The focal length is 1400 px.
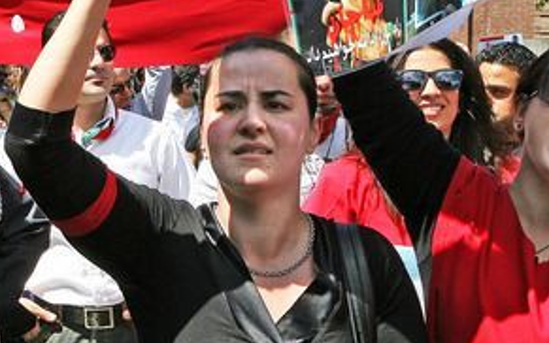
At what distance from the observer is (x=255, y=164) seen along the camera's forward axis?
2823 millimetres

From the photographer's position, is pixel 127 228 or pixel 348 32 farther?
pixel 348 32

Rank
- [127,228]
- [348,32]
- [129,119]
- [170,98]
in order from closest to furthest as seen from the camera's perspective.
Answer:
1. [127,228]
2. [348,32]
3. [129,119]
4. [170,98]

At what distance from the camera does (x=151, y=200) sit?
9.27 feet

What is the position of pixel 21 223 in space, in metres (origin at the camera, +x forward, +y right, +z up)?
(4.29, -0.78, -0.16)

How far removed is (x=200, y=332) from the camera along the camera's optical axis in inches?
107

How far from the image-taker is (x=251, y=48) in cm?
293

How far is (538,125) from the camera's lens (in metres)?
3.13

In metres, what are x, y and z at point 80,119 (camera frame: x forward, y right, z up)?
(5.45, -0.76, 0.20)

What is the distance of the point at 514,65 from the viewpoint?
5777 millimetres

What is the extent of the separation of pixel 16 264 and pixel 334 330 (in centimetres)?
179

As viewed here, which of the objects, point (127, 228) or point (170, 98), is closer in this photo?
point (127, 228)

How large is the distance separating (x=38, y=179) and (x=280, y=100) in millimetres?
551

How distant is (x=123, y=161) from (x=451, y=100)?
1.51 meters

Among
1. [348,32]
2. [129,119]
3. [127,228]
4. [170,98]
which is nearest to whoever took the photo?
[127,228]

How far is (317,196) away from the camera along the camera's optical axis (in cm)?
384

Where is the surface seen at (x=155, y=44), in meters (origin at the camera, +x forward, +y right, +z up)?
(5.43, -0.46, 0.50)

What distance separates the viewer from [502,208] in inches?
121

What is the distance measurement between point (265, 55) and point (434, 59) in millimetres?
1673

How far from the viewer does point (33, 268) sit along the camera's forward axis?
434 cm

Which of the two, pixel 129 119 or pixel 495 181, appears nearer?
pixel 495 181

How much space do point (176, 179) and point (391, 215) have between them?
6.58 feet

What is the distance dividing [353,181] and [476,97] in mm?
888
